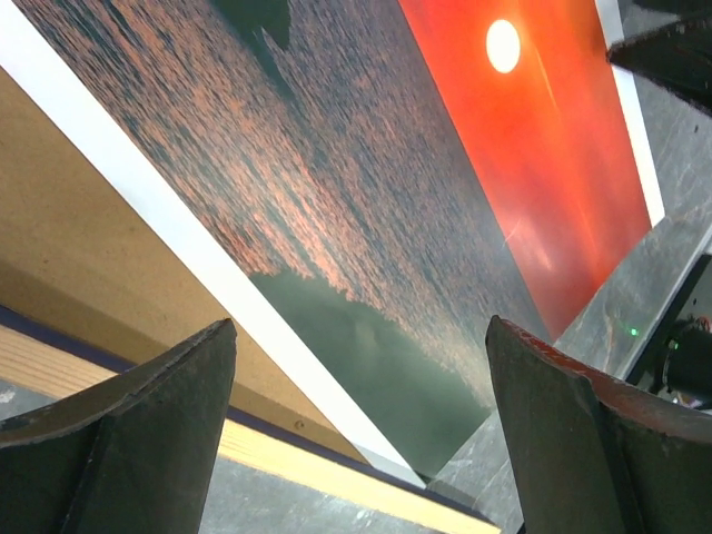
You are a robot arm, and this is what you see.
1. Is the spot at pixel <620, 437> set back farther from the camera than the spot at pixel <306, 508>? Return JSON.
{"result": false}
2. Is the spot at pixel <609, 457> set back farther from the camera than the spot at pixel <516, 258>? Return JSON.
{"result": false}
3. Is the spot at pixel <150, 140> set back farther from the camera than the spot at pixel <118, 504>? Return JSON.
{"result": true}
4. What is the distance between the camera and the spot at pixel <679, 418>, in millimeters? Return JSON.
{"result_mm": 72}
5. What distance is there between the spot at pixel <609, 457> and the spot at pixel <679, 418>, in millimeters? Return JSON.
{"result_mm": 12}
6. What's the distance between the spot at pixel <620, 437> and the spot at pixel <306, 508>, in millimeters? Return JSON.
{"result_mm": 233}
